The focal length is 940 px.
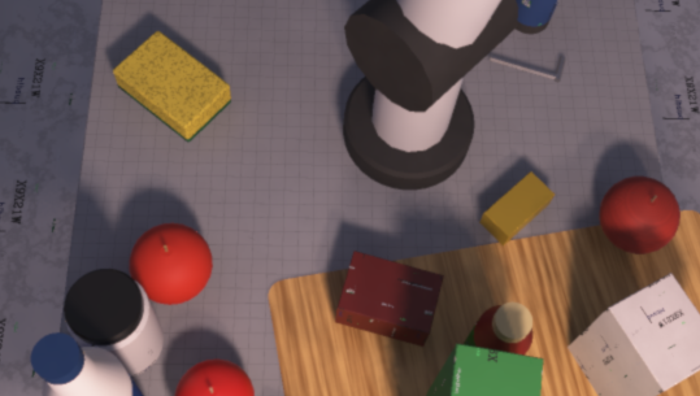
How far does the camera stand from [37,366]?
1.970 ft

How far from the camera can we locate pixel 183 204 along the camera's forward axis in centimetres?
89.8

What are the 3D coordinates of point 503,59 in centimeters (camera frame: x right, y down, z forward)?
(16.0, -14.5, 97.6)

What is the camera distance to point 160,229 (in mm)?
824

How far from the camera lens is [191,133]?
91.3 centimetres

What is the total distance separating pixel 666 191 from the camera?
860mm

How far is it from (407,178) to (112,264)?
284 millimetres

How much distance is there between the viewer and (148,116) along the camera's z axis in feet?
3.063

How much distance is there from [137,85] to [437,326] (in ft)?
1.205

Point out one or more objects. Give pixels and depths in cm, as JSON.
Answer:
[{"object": "box", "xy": [644, 346], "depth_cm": 73.4}]

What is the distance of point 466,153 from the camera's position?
0.922 metres

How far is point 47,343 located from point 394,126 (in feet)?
1.242

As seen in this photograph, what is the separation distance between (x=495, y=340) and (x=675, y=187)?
1.062m

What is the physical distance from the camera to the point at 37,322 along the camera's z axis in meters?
1.536

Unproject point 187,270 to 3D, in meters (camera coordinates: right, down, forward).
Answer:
(-0.139, 0.062, 0.810)
